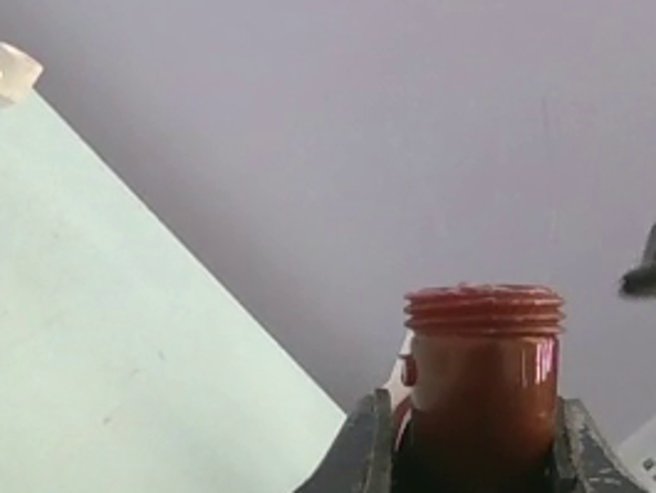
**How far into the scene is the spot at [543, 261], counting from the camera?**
Somewhere near 85.8cm.

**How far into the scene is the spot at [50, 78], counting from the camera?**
Somewhere near 92.0cm.

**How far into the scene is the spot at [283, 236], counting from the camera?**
Somewhere near 90.3cm.

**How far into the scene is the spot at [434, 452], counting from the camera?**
Somewhere near 11.6cm.

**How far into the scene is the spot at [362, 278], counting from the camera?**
Somewhere near 89.6cm.

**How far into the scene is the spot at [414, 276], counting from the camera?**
Somewhere near 88.5cm.

